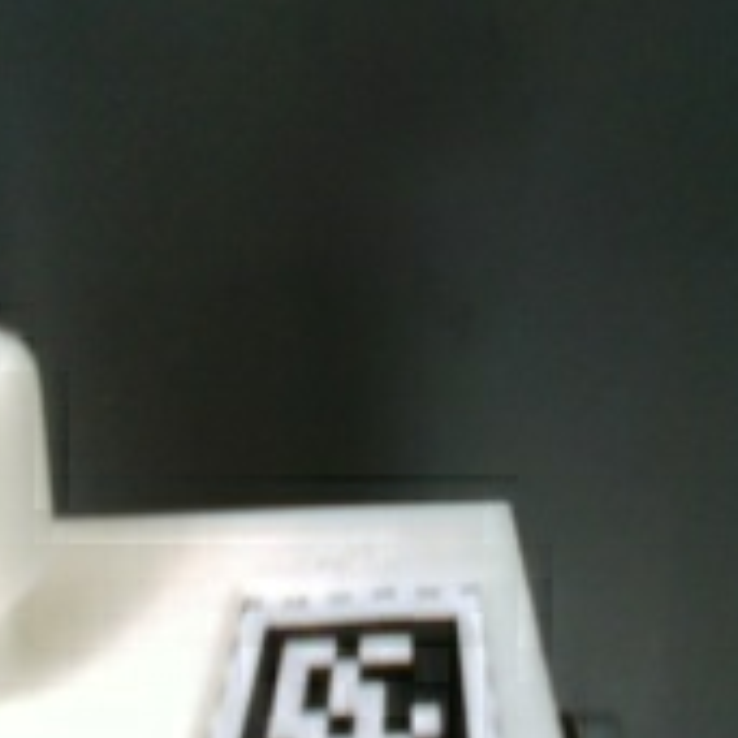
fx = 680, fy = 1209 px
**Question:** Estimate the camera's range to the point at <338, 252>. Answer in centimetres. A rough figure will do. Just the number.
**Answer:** 13

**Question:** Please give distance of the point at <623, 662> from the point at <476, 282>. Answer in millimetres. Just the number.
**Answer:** 59

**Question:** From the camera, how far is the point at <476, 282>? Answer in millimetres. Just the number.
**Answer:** 132

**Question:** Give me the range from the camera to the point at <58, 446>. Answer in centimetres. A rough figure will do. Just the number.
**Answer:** 14

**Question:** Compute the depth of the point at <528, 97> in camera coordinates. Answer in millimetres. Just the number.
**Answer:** 126

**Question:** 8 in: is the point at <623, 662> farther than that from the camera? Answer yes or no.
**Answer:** no

